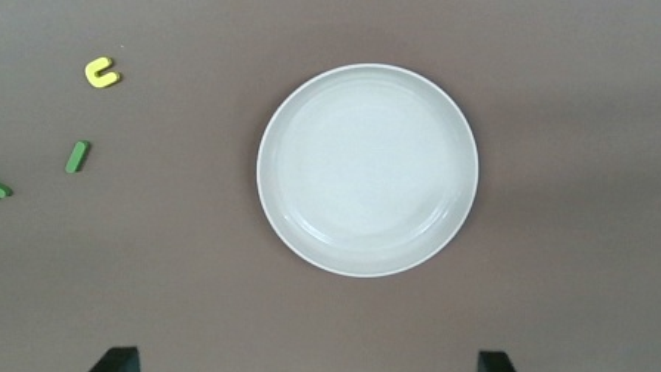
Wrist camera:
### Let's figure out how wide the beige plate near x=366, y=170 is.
Approx. 199 mm

